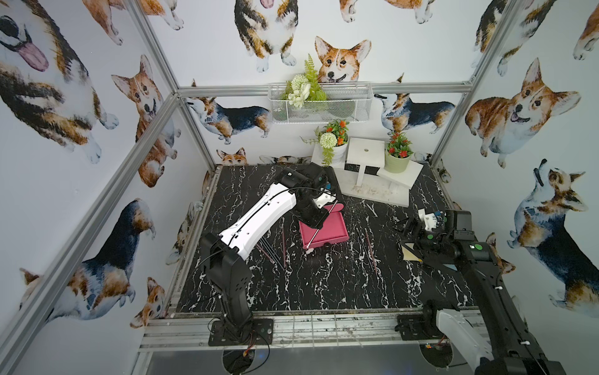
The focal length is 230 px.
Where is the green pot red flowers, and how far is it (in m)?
(398, 152), 0.908 m
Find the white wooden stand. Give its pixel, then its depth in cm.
(371, 180), 114.1 cm
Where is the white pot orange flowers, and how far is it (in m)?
(333, 140), 0.876 m
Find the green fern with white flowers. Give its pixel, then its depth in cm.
(302, 88), 80.3 cm
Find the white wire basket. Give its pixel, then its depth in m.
(348, 98), 0.955 m
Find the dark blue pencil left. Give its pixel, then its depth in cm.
(275, 257), 91.4 cm
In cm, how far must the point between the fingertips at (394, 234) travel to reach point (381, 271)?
19.5
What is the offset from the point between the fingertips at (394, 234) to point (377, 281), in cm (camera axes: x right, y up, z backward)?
-3.4, -19.0, -8.8
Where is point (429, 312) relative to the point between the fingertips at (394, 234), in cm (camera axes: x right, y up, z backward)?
7.0, -20.8, 9.3
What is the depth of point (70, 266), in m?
0.491
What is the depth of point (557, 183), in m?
0.651
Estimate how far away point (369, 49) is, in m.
0.859
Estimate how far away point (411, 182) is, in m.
0.957
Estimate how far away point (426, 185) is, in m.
1.151
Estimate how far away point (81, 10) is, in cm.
58.2
